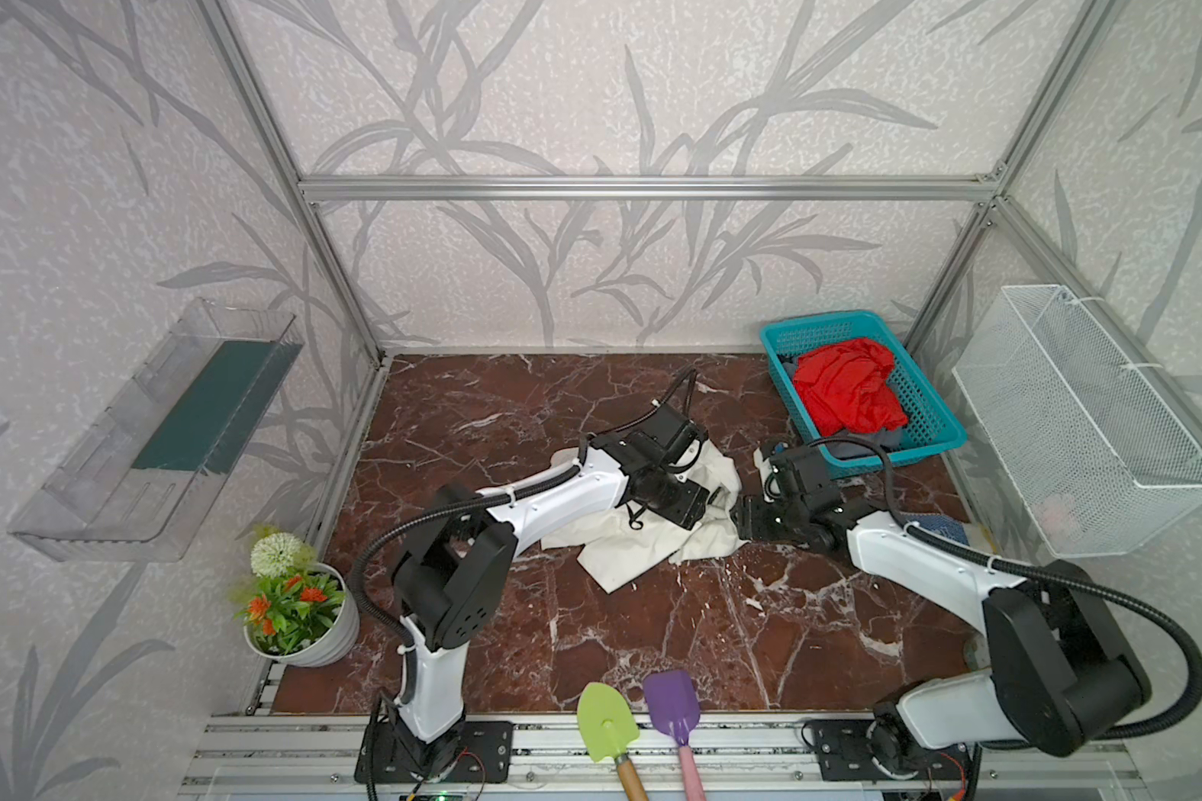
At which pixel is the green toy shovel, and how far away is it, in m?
(607, 730), 0.763 m
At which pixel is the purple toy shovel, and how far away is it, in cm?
(672, 696), 79.0 cm
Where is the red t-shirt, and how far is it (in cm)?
(842, 388), 103.1 cm
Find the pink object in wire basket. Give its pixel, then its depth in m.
(1052, 512), 0.757 m
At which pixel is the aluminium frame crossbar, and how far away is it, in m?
(942, 188), 0.974 m
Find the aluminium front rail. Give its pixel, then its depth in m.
(223, 753), 0.763 m
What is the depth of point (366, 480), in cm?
103.6
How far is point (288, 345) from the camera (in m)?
0.766
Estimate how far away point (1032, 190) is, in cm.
92.7
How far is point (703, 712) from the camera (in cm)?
78.3
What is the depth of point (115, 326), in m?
0.638
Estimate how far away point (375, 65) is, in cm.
84.1
